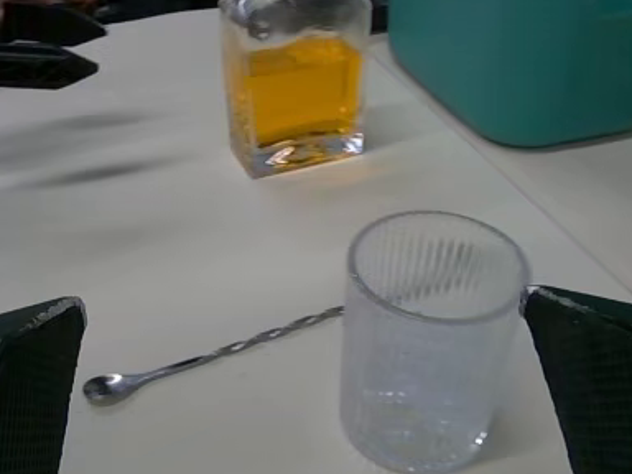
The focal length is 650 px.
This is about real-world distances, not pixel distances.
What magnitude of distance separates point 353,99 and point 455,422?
26.0 cm

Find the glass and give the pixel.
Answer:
[430, 343]

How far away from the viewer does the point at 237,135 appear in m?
0.46

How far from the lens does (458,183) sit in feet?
1.52

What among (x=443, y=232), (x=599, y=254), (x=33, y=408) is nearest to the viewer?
(x=33, y=408)

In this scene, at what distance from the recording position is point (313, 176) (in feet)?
1.53

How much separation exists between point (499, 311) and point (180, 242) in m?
0.23

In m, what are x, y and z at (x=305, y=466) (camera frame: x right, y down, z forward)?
(-0.005, 0.101, 0.281)

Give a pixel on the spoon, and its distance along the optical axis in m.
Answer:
(213, 359), 0.324 m

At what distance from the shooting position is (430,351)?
0.23 meters

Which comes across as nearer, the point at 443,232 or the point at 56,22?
the point at 443,232

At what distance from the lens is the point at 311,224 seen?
1.379 ft

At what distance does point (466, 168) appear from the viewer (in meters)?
0.48

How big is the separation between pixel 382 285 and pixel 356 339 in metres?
0.03

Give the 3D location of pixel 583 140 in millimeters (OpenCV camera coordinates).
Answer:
(199, -72, 514)

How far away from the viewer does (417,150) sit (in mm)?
498

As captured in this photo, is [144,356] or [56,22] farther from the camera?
[56,22]

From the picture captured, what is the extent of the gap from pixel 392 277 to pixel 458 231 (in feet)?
0.11

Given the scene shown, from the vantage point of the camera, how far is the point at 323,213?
431 millimetres
